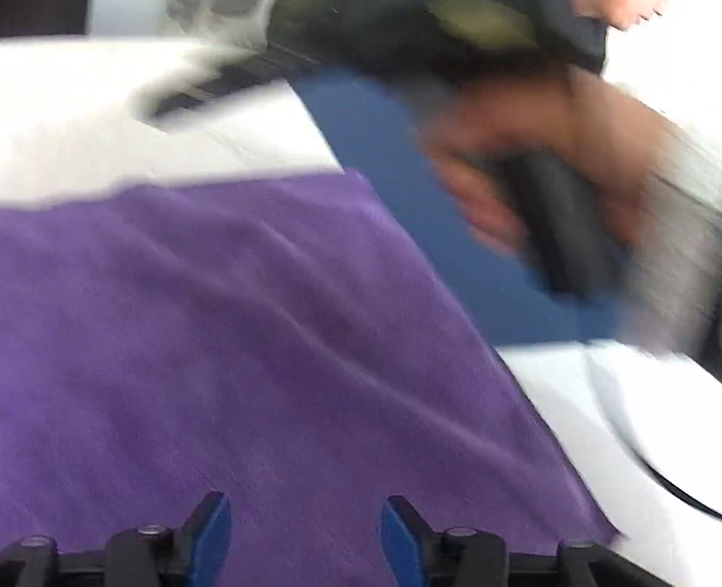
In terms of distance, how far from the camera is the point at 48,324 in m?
0.21

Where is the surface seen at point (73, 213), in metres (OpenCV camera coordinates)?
(-0.156, -0.050, 0.265)

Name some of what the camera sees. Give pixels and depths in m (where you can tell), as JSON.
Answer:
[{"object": "flat dark blue sheet", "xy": [388, 128], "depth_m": 0.476}, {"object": "purple terry-cloth towel", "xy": [152, 349], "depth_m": 0.222}, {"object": "dark jacket", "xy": [590, 42]}]

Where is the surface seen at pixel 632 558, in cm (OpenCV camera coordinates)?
(15.5, 13.7, 24.3)

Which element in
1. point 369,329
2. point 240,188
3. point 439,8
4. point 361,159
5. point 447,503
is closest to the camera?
point 439,8

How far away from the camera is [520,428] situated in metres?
0.27

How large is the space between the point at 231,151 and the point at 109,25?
1.64m

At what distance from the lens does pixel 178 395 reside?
21.0 cm

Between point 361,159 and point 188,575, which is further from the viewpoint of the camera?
point 361,159

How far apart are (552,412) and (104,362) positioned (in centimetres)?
24.3

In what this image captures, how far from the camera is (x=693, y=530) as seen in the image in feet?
0.90

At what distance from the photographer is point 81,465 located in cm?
17.3

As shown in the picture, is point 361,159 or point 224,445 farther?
point 361,159

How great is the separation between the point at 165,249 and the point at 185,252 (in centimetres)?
1.1

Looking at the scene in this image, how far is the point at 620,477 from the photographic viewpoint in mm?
281

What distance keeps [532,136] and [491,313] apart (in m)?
0.17

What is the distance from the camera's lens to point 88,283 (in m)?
0.23

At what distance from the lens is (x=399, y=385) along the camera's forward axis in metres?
0.26
